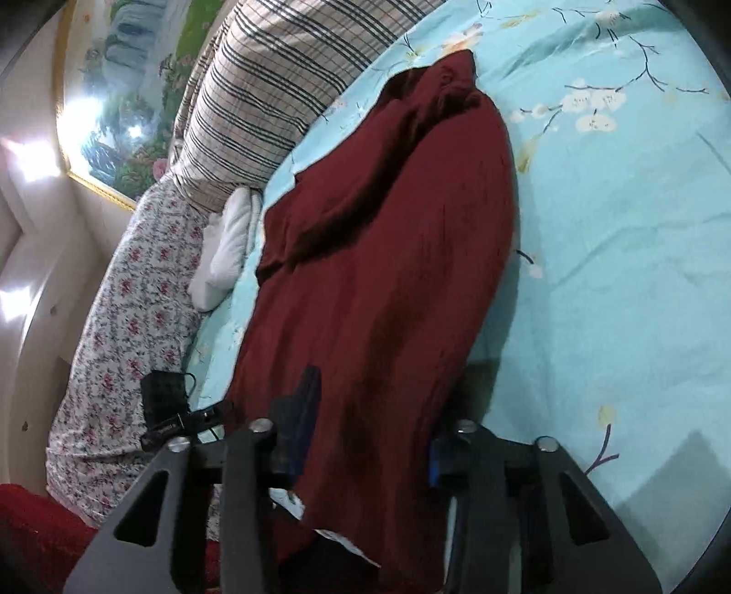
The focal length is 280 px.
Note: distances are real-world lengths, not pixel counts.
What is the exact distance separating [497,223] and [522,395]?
0.080 m

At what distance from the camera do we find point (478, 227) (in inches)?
5.15

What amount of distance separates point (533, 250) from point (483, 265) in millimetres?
26

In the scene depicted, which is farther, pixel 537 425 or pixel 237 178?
pixel 237 178

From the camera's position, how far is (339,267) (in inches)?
10.48

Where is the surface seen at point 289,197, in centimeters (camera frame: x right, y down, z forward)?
(-12.1, -16.7, 43.0)

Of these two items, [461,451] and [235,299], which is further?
[235,299]

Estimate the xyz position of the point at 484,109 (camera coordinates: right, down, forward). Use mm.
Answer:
(91, -144, 164)

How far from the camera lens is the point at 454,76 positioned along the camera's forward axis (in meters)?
0.211

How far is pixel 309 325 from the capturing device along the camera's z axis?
0.254m

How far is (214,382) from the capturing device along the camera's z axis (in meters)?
0.461

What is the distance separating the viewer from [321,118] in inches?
21.44

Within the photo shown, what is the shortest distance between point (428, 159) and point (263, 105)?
55.3 centimetres

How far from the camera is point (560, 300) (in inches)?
3.66

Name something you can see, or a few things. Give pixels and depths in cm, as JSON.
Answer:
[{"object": "plaid pillow", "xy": [278, 86], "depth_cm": 47.9}]

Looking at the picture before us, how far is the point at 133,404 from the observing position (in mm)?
529

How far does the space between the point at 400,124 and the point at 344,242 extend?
0.135 m

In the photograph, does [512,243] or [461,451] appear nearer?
[461,451]
